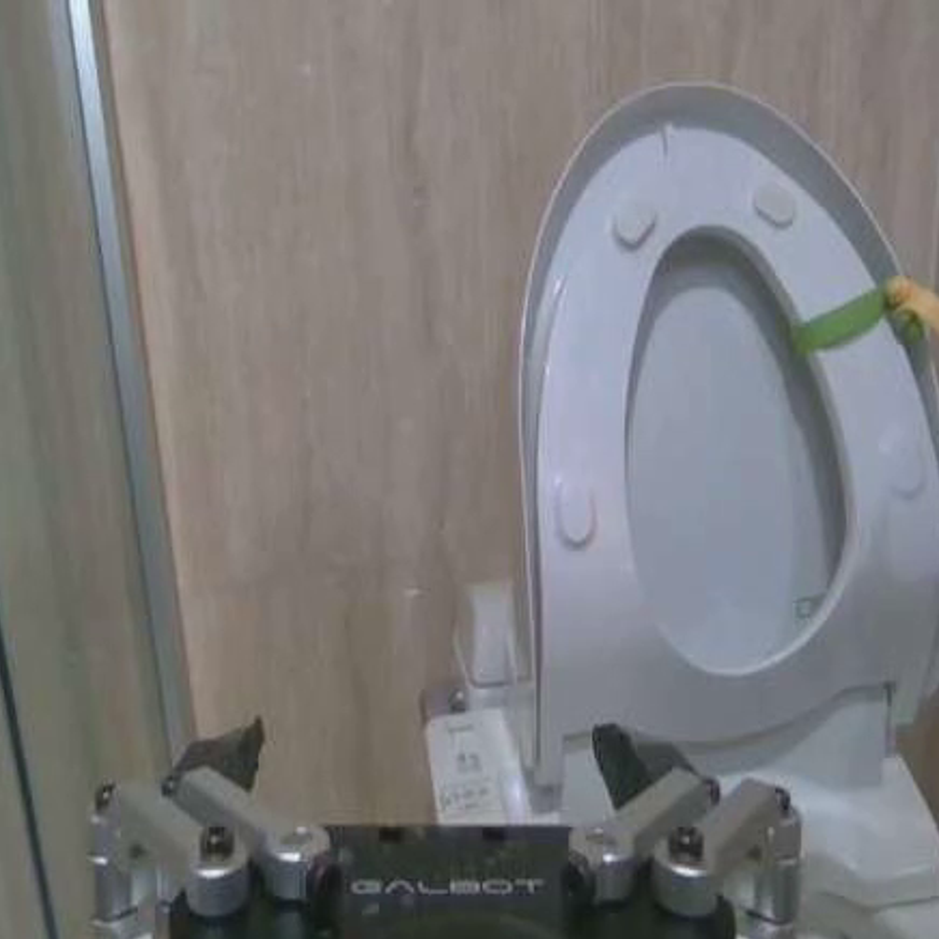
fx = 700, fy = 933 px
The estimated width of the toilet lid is 371mm.
